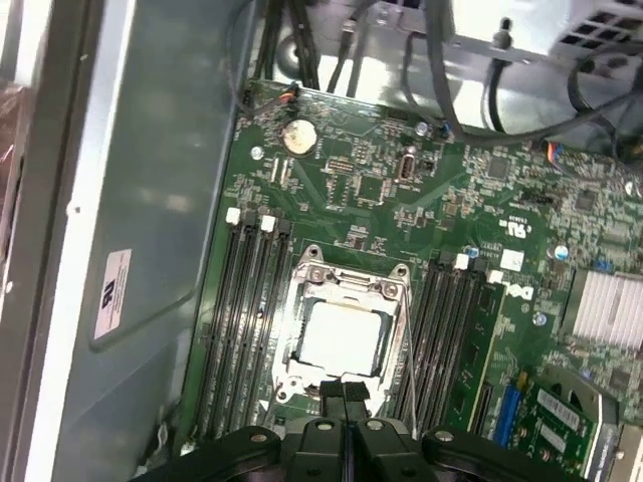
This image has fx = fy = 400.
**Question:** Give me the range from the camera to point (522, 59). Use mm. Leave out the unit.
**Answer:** 170

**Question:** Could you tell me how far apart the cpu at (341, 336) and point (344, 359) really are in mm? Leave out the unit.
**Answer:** 15

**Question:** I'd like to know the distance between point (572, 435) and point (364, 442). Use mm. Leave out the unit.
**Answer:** 152

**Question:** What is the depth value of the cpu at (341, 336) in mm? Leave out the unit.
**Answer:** 247

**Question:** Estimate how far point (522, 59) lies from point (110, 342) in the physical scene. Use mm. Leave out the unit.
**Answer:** 205

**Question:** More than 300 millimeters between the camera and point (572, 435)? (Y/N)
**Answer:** N.

